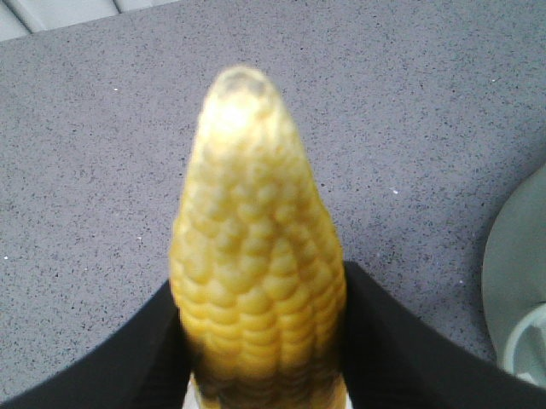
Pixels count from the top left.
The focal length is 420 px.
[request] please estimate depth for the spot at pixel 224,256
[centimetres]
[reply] 8 centimeters
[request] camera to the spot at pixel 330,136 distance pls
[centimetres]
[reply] 41 centimeters
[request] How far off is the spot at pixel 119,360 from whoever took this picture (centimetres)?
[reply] 7 centimeters
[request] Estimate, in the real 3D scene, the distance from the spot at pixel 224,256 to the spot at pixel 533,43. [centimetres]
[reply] 46 centimeters
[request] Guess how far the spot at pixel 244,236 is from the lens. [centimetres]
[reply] 8 centimeters
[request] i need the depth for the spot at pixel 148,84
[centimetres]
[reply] 47 centimeters
